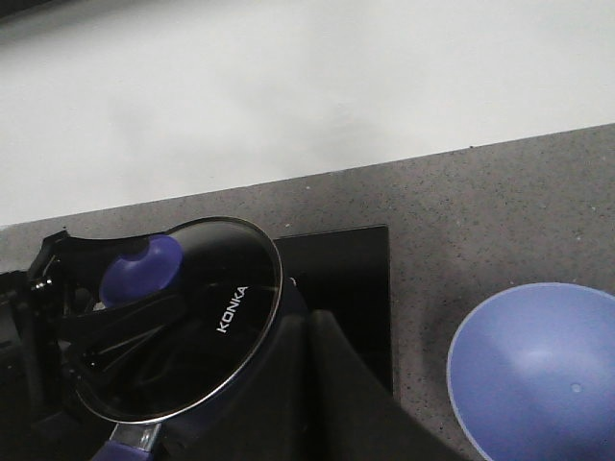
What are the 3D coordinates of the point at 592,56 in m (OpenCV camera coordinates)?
(0.288, -0.169, 0.486)

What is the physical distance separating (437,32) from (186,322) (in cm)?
36.3

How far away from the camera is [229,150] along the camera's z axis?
0.595 m

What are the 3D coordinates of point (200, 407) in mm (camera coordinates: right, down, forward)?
(-70, 118, 300)

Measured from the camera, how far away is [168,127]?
56.9 cm

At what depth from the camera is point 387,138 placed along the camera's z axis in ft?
1.890

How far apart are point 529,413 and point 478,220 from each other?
0.665 feet

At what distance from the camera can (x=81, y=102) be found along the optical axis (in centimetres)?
54.7

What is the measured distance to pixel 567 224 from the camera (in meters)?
0.467

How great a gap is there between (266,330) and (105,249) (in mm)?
138

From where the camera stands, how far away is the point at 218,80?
0.516 m

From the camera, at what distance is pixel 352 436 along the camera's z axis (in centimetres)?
6.5

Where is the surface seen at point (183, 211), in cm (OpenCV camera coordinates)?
(-18.1, -1.2, 66.7)

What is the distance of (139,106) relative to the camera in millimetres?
547

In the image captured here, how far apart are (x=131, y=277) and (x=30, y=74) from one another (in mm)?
328

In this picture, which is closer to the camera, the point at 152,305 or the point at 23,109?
the point at 152,305

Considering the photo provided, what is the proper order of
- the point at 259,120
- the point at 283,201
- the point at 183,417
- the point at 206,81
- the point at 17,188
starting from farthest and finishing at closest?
the point at 17,188
the point at 283,201
the point at 259,120
the point at 206,81
the point at 183,417

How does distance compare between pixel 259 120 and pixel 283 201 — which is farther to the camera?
pixel 283 201

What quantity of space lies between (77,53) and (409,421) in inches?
21.42

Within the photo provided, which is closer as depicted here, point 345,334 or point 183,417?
point 183,417

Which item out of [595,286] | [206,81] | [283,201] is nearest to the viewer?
[595,286]

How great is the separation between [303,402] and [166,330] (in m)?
0.274

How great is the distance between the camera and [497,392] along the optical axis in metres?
0.373
